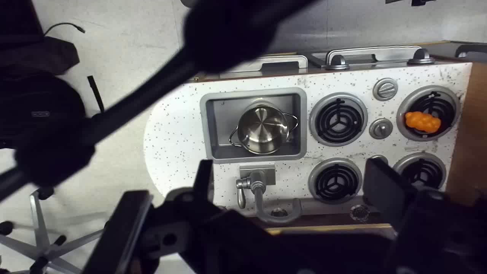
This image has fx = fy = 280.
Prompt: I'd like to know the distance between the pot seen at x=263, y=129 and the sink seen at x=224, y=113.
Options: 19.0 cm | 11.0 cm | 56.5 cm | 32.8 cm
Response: 11.0 cm

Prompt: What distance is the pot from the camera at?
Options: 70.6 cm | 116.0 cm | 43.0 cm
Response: 70.6 cm

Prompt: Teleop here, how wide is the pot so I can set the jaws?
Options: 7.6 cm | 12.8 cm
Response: 12.8 cm

